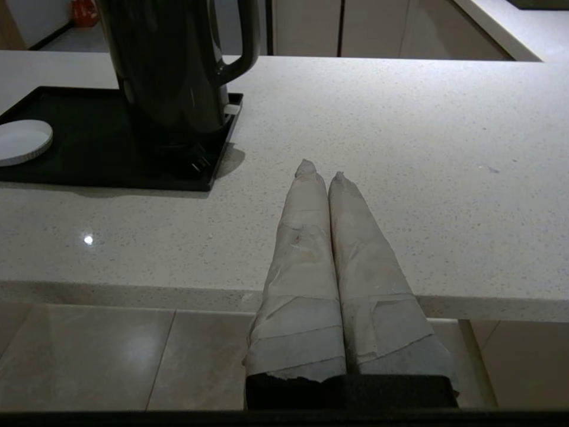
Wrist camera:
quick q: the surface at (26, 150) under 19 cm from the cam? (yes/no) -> no
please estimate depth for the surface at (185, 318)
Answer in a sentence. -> From the viewpoint of this photo, the surface at (185, 318) is 124.8 cm away.
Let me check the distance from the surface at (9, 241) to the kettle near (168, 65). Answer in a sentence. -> The Euclidean distance from the surface at (9, 241) to the kettle near (168, 65) measures 24.9 cm.
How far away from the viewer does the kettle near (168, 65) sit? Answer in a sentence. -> The distance from the camera to the kettle near (168, 65) comes out to 43.8 cm.
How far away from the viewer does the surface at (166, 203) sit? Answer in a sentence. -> The range from the camera to the surface at (166, 203) is 42.7 cm.
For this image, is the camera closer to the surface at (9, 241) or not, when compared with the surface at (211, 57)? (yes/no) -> yes
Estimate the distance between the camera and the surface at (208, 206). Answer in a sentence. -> Measured from the camera, the surface at (208, 206) is 42.6 cm away.
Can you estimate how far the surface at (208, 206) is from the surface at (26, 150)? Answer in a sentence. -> Going straight from the surface at (26, 150) to the surface at (208, 206) covers 25.3 cm.
